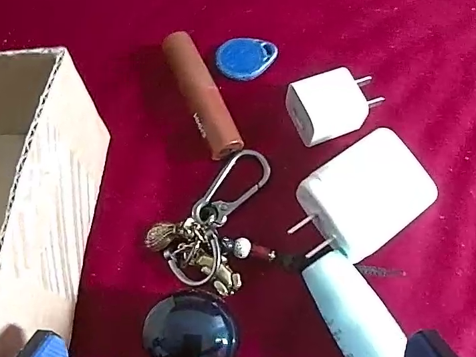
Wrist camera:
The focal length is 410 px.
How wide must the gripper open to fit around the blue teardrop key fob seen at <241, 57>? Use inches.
1.3 inches.
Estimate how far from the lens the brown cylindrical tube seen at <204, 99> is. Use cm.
19.1 centimetres.
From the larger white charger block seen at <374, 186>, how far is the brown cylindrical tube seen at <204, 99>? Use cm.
9.0 centimetres.
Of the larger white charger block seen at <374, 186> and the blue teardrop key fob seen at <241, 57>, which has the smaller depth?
The larger white charger block.
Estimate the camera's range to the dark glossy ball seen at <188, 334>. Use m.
0.142 metres.
